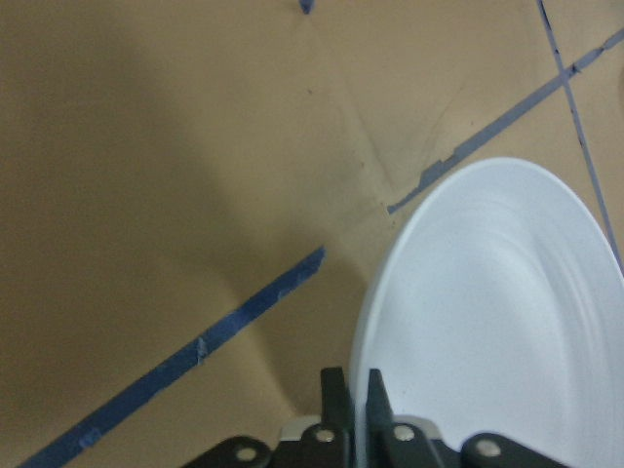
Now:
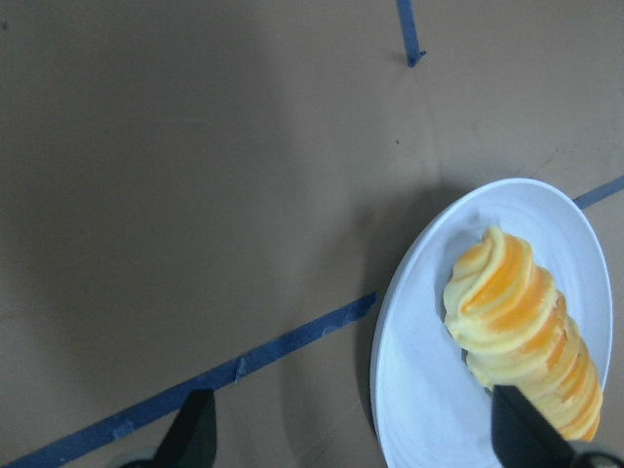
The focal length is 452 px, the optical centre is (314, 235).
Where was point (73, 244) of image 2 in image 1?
out of view
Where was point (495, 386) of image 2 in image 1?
on the gripper
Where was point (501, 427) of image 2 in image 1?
on the gripper
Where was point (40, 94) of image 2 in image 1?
out of view
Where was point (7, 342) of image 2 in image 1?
out of view
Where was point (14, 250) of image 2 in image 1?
out of view
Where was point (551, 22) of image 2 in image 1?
out of view
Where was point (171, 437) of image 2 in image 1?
on the gripper
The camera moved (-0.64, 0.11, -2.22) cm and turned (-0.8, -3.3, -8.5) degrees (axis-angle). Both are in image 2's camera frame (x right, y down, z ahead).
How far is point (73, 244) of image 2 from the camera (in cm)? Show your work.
Match in image 1: out of view, so can't triangulate
Depth by eye ≈ 16.8 cm
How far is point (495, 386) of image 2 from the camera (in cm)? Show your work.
Match in image 1: it moves with the camera, so can't triangulate
Depth by eye ≈ 14.3 cm
